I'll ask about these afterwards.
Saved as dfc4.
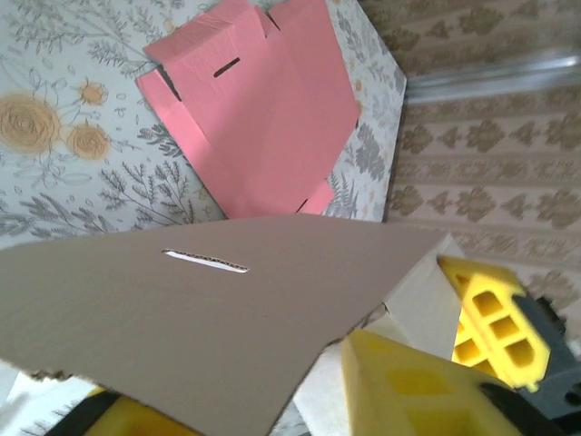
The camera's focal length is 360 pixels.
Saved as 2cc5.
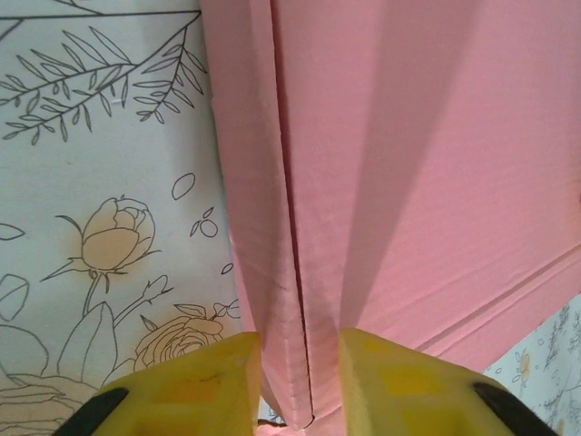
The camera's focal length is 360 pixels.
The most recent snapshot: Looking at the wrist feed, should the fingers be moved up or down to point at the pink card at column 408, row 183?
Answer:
up
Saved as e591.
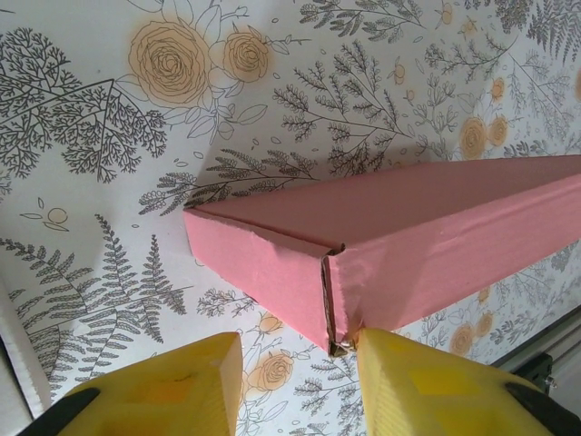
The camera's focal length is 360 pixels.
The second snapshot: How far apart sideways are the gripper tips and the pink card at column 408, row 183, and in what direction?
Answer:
right 3.8 cm
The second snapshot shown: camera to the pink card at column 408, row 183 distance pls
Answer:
12.3 cm
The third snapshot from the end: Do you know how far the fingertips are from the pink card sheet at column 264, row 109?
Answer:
34.5 cm
